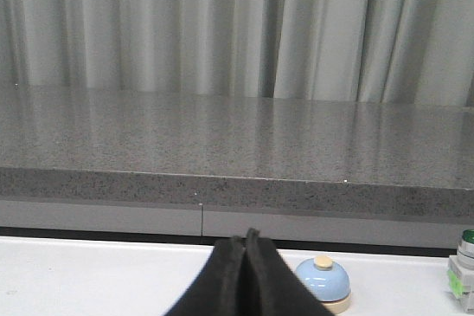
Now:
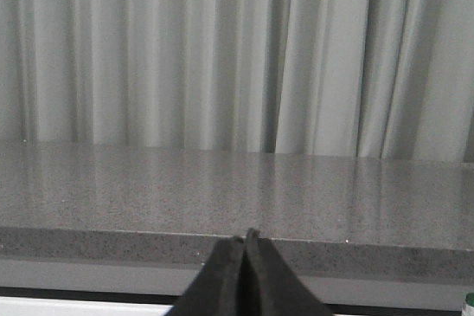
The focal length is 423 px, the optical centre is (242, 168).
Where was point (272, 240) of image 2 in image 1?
[270, 180]
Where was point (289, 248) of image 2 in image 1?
[287, 188]
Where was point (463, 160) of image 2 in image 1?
[465, 105]
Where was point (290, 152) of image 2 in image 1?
[289, 97]
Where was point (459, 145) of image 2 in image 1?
[462, 89]
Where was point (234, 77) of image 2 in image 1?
[232, 18]
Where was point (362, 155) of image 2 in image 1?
[363, 100]
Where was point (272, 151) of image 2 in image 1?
[270, 96]
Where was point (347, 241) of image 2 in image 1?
[345, 181]
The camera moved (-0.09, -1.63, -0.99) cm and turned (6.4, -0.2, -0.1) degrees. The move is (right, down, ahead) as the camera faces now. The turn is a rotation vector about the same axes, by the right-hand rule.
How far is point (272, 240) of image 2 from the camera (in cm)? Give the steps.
In image 1: (270, 180)
Lens distortion: small
With the camera's turn undone = (270, 180) rotated by (-6.4, 0.2, 0.1) degrees = (272, 228)
Shift in y = 228 - 240 = -12 px
Pixels from centre = 228 - 168 = 60 px
Depth = (focal length · move down - pixels from centre · move ahead) / shift = (423 · (-1.63) - 60 · (-0.99)) / (-12) = (-689.49 - (-59.4)) / (-12) = -630.09 / (-12) = 52.5 cm
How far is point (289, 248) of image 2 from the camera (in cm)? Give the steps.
In image 1: (287, 188)
Lens distortion: small
With the camera's turn undone = (287, 188) rotated by (-6.4, 0.2, 0.1) degrees = (289, 236)
Shift in y = 236 - 248 = -12 px
Pixels from centre = 236 - 168 = 68 px
Depth = (focal length · move down - pixels from centre · move ahead) / shift = (423 · (-1.63) - 68 · (-0.99)) / (-12) = (-689.49 - (-67.32)) / (-12) = -622.17 / (-12) = 51.8 cm
